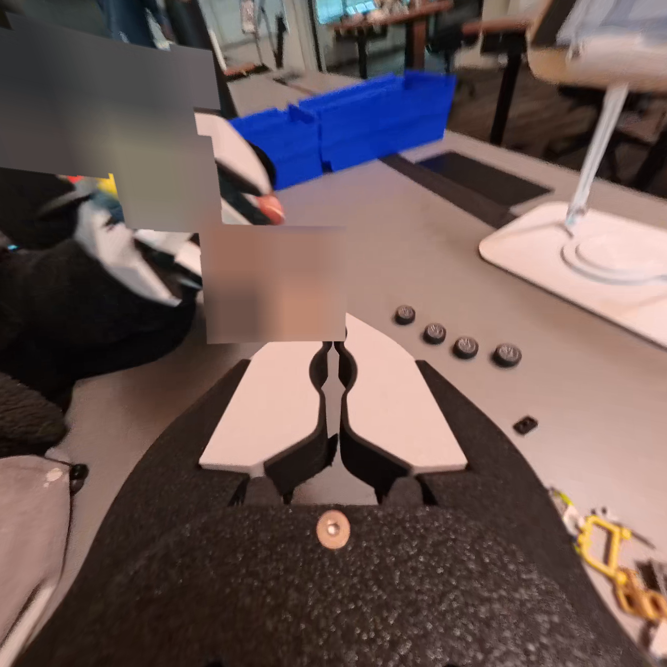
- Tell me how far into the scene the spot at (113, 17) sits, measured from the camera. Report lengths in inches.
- 76.6 in
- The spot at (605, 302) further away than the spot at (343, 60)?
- no
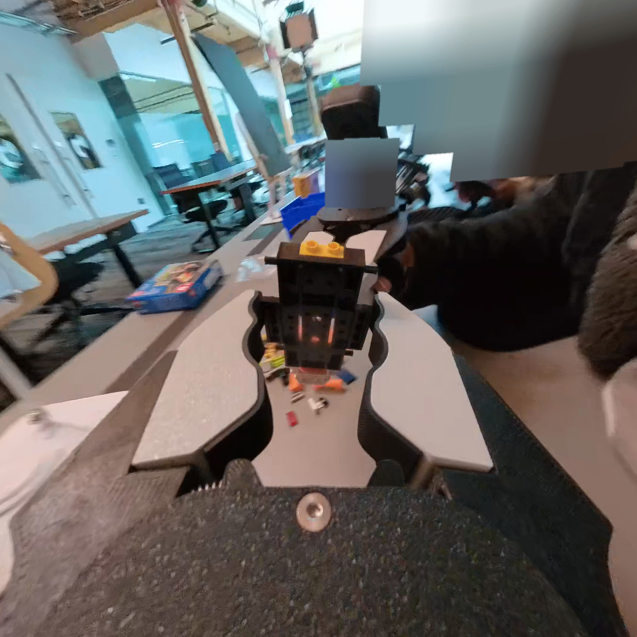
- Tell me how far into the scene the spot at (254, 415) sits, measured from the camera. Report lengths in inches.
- 2.8 in
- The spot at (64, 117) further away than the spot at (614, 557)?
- yes
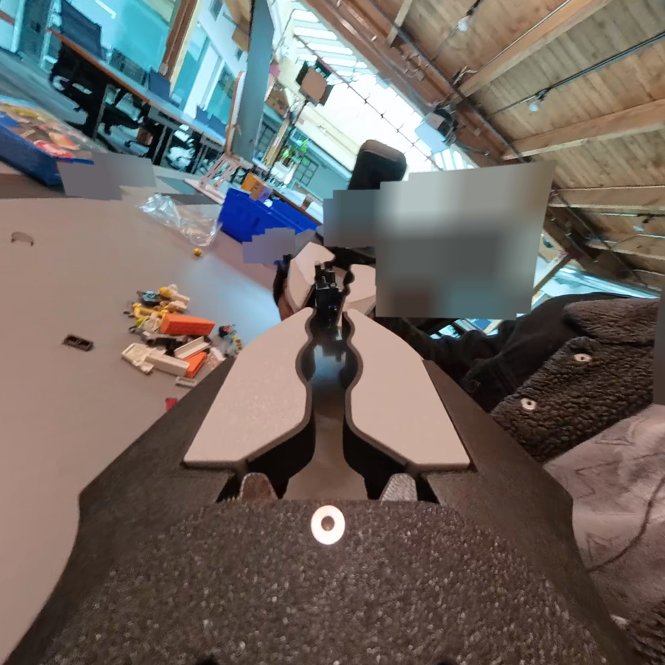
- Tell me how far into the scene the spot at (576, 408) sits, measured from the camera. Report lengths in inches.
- 10.2 in
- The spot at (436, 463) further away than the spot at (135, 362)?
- no
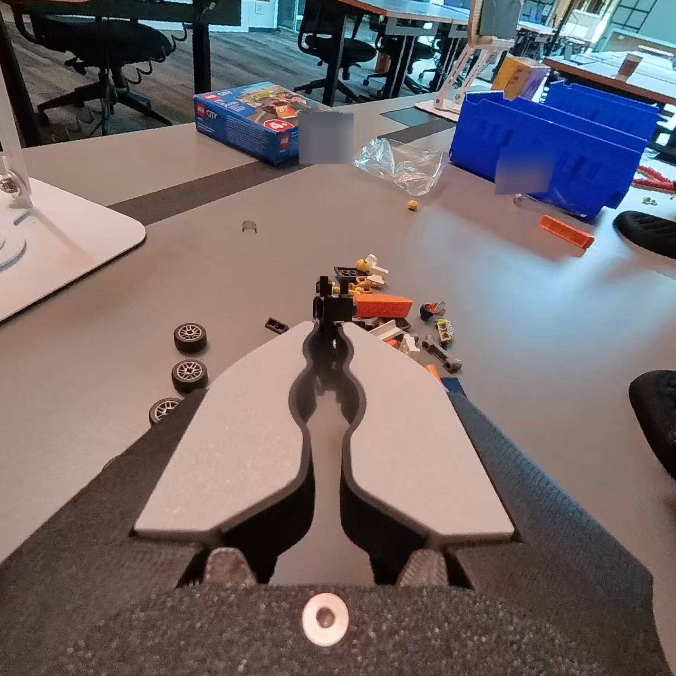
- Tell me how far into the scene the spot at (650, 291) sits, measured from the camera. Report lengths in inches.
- 18.4 in
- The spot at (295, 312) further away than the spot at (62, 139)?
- no
